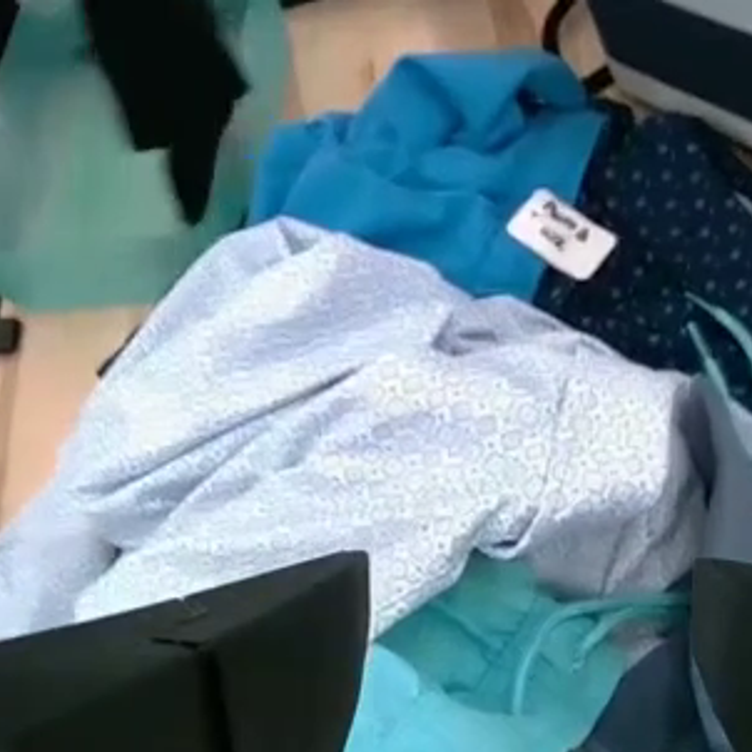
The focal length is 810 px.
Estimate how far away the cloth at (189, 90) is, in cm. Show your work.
Real span ≈ 6.3 cm
Endpoints: (123, 119), (240, 69)
Apparent span = √((240 - 123)² + (119 - 69)²) = 127 px
Distance from the camera = focal length × real span / apparent span = 810 × 6.3 / 127 = 40.2 cm
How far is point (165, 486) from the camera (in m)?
0.335
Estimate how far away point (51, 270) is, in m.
0.498
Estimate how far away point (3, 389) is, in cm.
52.0
